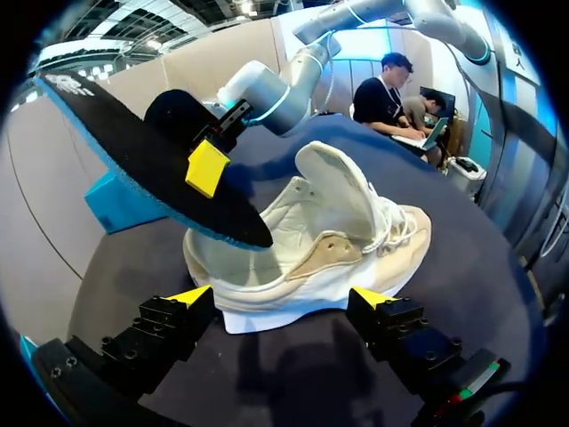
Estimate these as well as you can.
How far into the scene is the shoe @ (x=356, y=250), counting from the camera (centimetres)? A rough figure will do. Reply in plain English.
I'd estimate 13cm.
Distance of the spot at pixel (x=338, y=91) from the lens (centimetres)? A rough figure will do. Reply in plain English.
About 166cm from the camera.
Let me know the depth of the spot at pixel (x=205, y=202). Give it in centimetres. A rough figure will do. Reply in plain English.
I'd say 10cm.
Which is closer to where the photo was taken from, the spot at pixel (x=225, y=233) or the spot at pixel (x=230, y=344)? Reply in plain English.
Looks like the spot at pixel (x=225, y=233).
